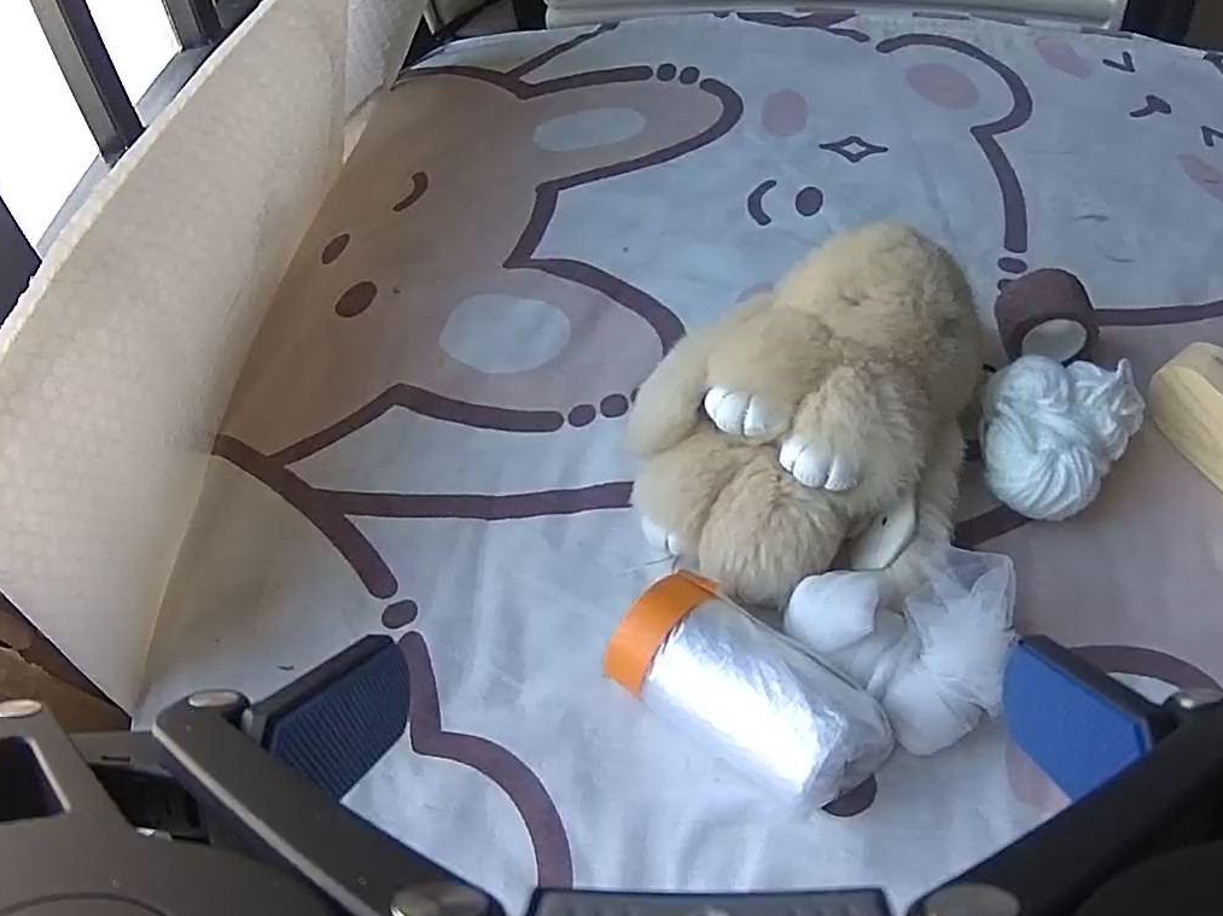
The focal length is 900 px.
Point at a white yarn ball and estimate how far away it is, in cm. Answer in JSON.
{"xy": [1053, 430], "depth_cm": 32.1}
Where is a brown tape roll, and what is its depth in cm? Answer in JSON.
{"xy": [1047, 315], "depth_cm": 35.6}
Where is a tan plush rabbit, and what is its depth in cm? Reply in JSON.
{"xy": [817, 418], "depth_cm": 29.8}
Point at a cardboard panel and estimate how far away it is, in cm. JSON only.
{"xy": [153, 339], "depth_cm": 31.2}
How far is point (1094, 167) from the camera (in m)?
0.476
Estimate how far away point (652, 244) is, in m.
0.446
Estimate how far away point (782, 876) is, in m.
0.268
